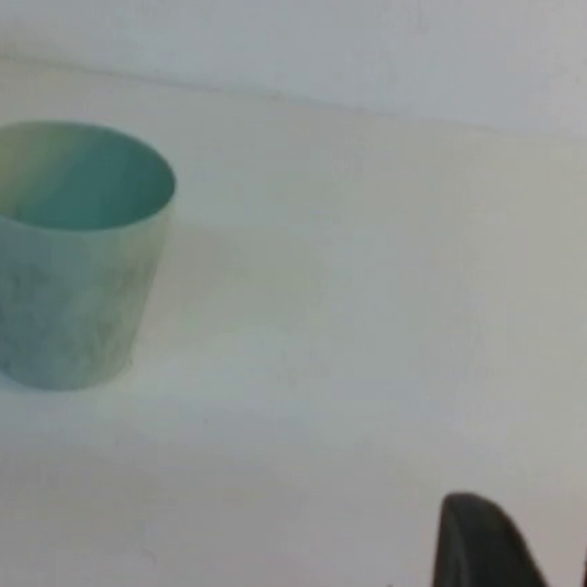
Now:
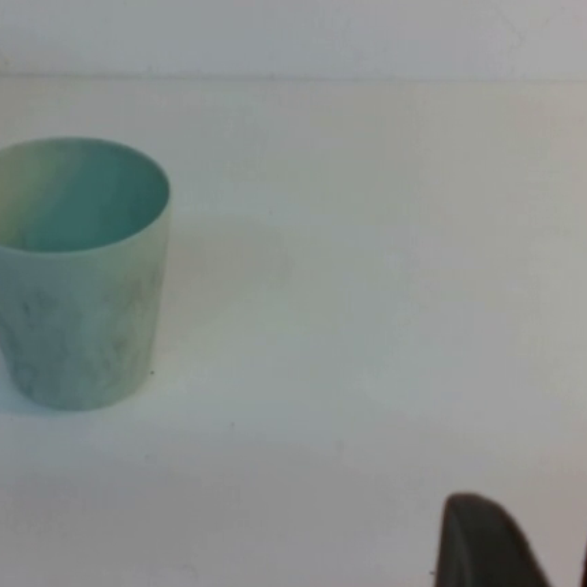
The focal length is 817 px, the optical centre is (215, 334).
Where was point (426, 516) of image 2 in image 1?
[387, 533]
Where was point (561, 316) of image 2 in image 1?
[532, 357]
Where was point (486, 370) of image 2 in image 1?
[456, 400]
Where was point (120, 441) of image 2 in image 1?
[93, 426]
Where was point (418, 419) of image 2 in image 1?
[387, 439]
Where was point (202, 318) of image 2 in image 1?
[185, 317]
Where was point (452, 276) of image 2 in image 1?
[431, 307]
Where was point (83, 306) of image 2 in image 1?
[75, 286]
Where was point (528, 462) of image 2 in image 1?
[489, 492]
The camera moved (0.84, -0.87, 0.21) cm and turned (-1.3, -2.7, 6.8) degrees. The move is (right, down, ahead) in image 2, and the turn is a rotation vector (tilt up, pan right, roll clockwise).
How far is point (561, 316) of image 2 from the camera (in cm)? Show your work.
In image 1: (532, 357)
Lens distortion: small
Corrected for the turn = (532, 357) rotated by (1.3, 2.7, -6.8) degrees = (577, 298)
Disparity in y = 298 - 316 = -18 px
Pixels from centre = 298 - 334 = -36 px
Depth = (focal length · move down - pixels from centre · move ahead) / disparity = (817 · (-0.87) - (-36) · 0.21) / (-18) = (-710.79 - (-7.56)) / (-18) = -703.23 / (-18) = 39.1 cm
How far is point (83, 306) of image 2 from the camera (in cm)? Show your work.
In image 1: (75, 286)
Lens distortion: small
Corrected for the turn = (75, 286) rotated by (1.3, 2.7, -6.8) degrees = (108, 282)
Disparity in x = 108 - 83 = 25 px
Pixels from centre = 108 - 215 = -107 px
Depth = (focal length · move right - pixels from centre · move ahead) / disparity = (817 · 0.84 - (-107) · 0.21) / 25 = (686.28 - (-22.47)) / 25 = 708.75 / 25 = 28.4 cm
